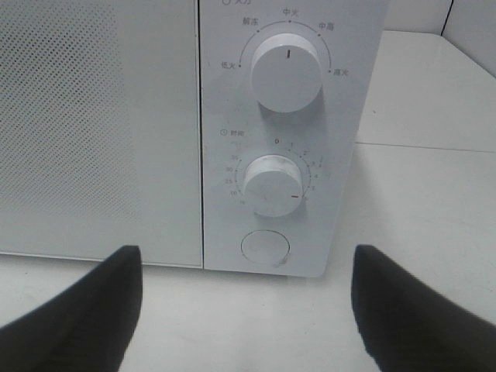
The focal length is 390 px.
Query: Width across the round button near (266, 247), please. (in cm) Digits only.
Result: 3.6
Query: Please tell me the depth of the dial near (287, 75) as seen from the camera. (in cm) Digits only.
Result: 19.6
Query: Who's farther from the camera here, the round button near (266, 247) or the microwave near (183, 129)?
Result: round button
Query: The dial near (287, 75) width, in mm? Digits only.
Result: 35
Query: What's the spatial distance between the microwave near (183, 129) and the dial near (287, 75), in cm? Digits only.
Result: 7.6
